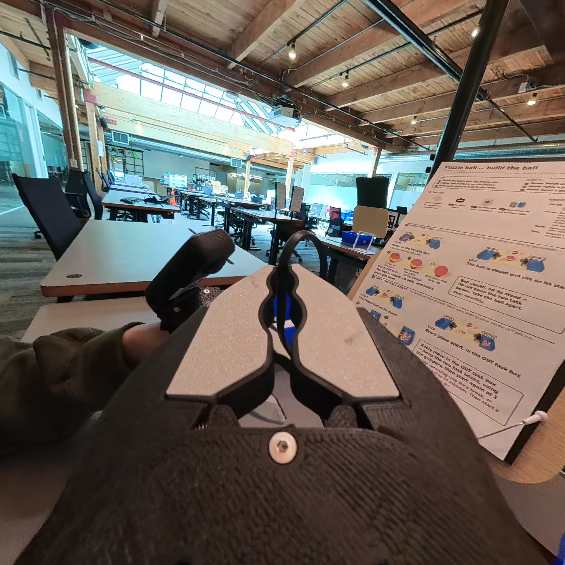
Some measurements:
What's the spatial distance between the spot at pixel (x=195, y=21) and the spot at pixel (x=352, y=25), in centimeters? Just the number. 245.0
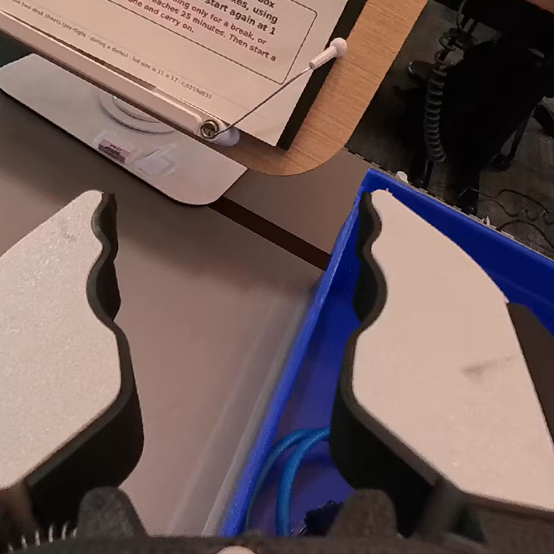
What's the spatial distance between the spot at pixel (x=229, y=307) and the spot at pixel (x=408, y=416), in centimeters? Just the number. 28.6
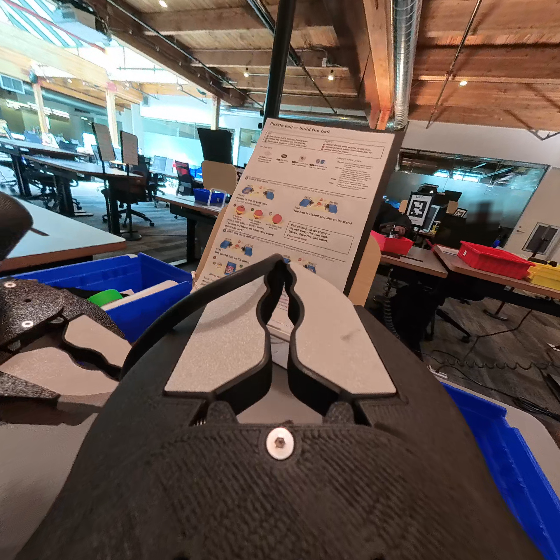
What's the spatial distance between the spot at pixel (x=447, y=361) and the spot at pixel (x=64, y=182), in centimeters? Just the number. 476.1
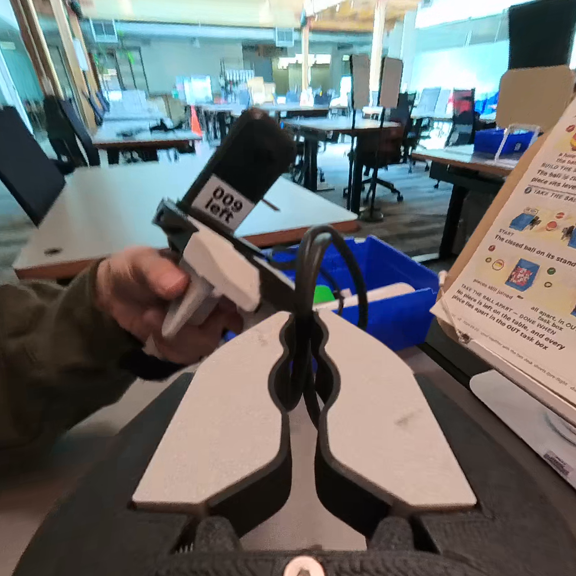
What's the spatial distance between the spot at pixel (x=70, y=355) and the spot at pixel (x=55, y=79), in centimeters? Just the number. 537.0
